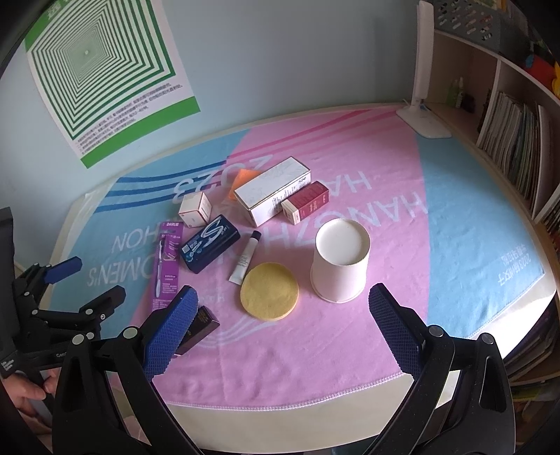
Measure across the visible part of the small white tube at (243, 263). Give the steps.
Real size ≈ 8.1 cm
Endpoints: (234, 283), (259, 231)
Size in the image = √((259 - 234)² + (283 - 231)²) = 58 px
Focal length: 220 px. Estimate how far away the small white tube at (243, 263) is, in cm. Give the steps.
Depth = focal length · real size / size in the image = 220 · 8.1 / 58 = 30.7 cm
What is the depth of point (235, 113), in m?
0.522
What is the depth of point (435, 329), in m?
0.063
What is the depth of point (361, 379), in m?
0.186
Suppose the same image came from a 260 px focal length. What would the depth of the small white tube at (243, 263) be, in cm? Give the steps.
Depth = focal length · real size / size in the image = 260 · 8.1 / 58 = 36.3 cm
